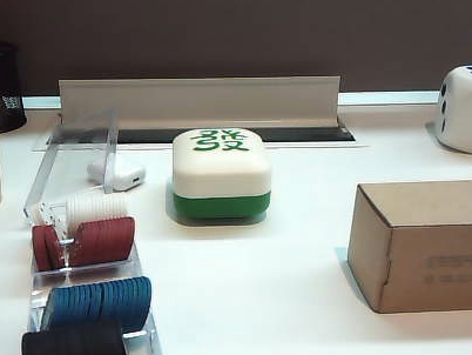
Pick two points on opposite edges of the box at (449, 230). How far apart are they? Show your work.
Real span ≈ 8.8 cm
Endpoints: (448, 182), (453, 308)
Apparent span = √((453 - 448)² + (308 - 182)²) = 126 px
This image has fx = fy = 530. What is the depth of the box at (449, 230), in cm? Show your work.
Depth = focal length · real span / apparent span = 530 · 8.8 / 126 = 37.0 cm
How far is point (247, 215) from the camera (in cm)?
46.1
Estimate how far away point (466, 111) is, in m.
0.578
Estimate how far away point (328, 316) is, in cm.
35.8
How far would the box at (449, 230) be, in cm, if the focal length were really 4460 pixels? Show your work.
Depth = focal length · real span / apparent span = 4460 · 8.8 / 126 = 311.5 cm
